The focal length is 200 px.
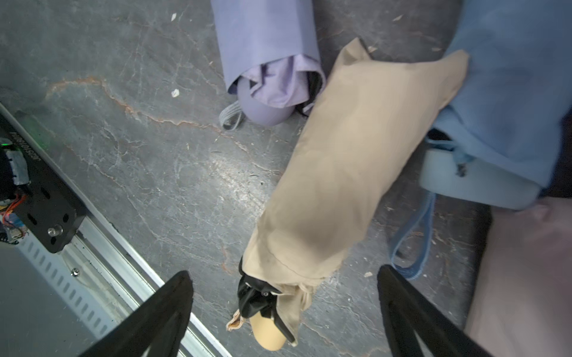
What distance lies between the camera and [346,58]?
13.7 cm

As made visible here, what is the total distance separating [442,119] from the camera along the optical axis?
113mm

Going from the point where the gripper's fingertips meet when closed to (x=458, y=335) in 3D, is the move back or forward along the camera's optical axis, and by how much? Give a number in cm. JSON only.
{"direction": "back", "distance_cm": 3.8}

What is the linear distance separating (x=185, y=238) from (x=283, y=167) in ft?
0.400

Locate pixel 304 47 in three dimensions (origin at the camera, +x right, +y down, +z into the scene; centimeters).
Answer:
(1.3, -6.7, 11.4)

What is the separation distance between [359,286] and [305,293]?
7.1 centimetres

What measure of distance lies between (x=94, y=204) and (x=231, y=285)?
0.174 m

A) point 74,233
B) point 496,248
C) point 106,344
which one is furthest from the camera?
point 74,233

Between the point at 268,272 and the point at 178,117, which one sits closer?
the point at 268,272

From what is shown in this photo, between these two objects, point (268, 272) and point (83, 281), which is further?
point (83, 281)

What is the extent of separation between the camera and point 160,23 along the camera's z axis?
0.588ft

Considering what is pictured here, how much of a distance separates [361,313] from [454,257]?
0.086 metres

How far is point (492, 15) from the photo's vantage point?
9.9cm

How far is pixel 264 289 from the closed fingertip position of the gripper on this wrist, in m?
0.037

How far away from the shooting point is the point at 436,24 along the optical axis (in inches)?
5.48

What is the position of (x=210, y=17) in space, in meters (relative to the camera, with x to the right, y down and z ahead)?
(-0.060, -0.123, 0.169)

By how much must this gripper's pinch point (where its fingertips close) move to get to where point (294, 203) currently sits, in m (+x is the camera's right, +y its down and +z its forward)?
(0.007, -0.035, 0.019)

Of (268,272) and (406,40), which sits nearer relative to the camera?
(268,272)

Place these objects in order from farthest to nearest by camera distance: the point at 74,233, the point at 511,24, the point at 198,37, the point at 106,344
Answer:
the point at 74,233 > the point at 198,37 > the point at 511,24 > the point at 106,344

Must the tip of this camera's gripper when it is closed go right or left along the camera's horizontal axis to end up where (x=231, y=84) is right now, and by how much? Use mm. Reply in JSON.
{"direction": "left", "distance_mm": 33}

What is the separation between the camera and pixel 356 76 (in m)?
0.116

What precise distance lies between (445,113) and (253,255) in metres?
0.137

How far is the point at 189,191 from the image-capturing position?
194mm

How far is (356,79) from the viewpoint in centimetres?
11.6

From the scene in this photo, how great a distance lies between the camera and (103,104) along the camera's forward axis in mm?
202

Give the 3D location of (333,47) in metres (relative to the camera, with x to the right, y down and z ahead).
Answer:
(0.040, -0.091, 0.154)
